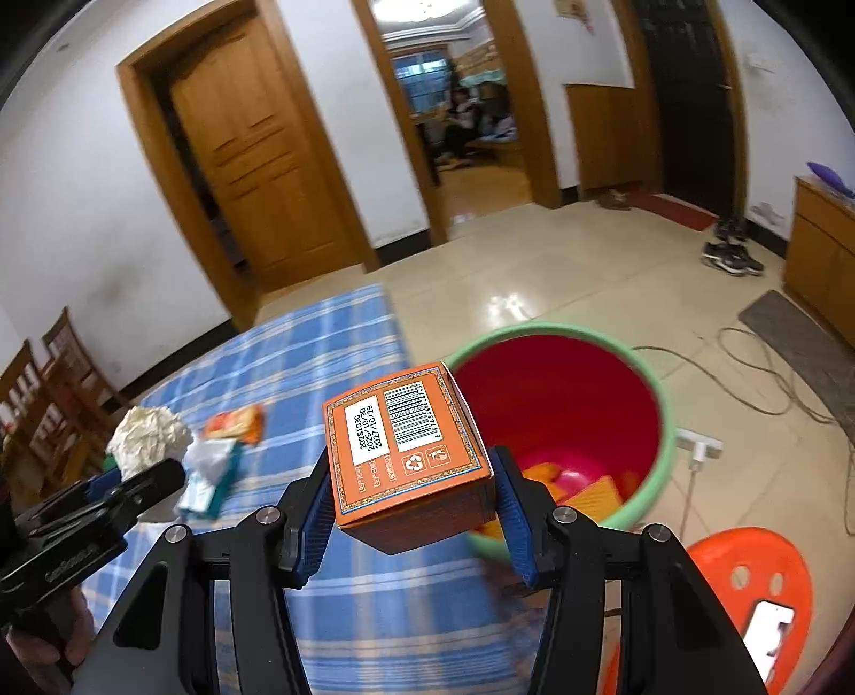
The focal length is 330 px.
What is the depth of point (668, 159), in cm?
163.7
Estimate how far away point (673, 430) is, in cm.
19.4
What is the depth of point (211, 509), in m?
0.243
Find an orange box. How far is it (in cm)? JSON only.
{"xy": [411, 471], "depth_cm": 8.1}
